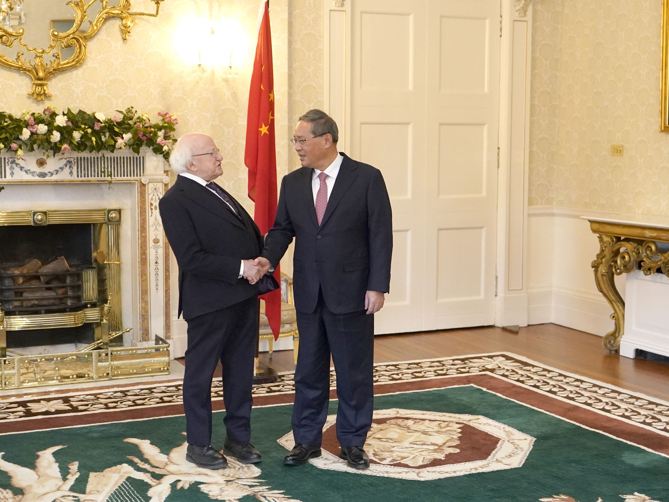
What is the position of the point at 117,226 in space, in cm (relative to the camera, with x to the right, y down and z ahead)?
(-153, -18, 578)

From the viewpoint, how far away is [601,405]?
466 centimetres

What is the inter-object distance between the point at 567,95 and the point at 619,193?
1016mm

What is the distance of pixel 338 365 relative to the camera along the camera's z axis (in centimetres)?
363

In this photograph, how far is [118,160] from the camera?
5.58 meters

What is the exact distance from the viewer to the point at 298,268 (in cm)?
367

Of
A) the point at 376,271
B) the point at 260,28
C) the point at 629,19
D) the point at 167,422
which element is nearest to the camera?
the point at 376,271

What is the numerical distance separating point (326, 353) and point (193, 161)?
103cm

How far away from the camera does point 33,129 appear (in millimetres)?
5162

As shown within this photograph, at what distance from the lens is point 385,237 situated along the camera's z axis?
3.57 m

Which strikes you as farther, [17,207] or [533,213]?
[533,213]

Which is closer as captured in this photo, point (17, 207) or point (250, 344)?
point (250, 344)

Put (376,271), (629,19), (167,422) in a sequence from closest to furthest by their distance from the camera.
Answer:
(376,271)
(167,422)
(629,19)

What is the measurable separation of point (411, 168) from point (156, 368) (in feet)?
8.59

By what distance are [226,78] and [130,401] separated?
7.91 feet

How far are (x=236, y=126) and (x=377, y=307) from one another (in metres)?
2.78

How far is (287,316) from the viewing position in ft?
17.6

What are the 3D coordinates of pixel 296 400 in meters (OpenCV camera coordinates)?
(-0.17, 0.68, 3.73)

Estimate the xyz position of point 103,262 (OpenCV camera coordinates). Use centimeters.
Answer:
(-163, 8, 580)

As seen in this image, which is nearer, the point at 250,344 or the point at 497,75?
the point at 250,344

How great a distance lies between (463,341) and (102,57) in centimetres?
339

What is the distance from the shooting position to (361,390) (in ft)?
11.9

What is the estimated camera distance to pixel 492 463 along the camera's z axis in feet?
12.2
